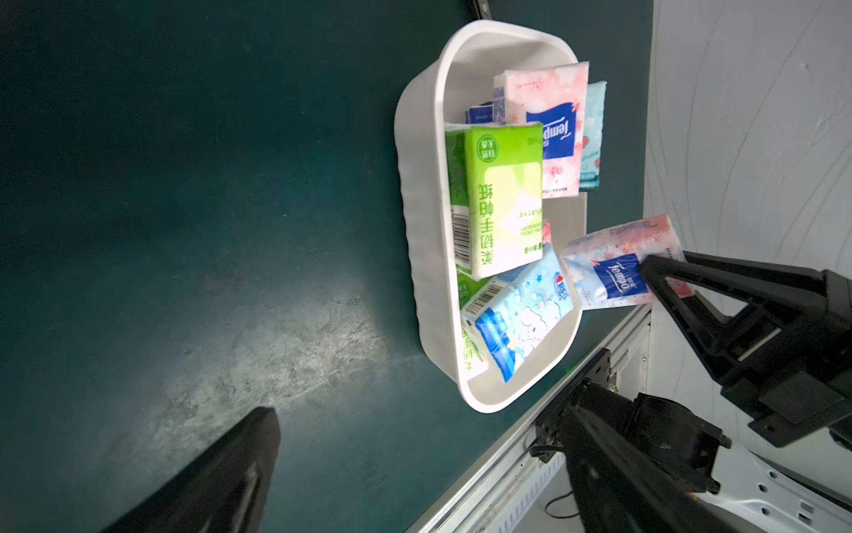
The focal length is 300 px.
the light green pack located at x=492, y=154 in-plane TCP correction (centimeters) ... 3.5 to the right; 6.4 up
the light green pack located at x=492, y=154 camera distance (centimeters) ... 15.1
